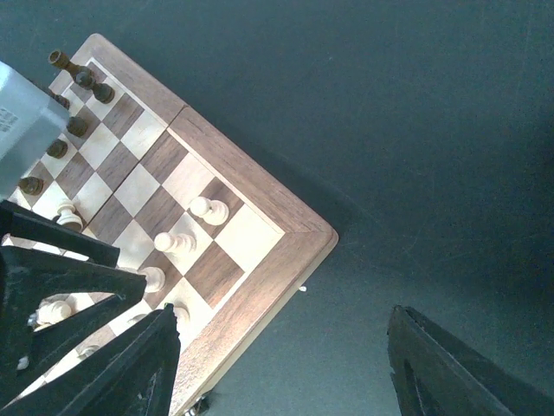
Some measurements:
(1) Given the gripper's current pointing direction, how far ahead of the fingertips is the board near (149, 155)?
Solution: Only counting the approach direction, the board near (149, 155) is forward of the fingertip plane by 165 mm.
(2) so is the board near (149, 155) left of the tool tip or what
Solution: yes
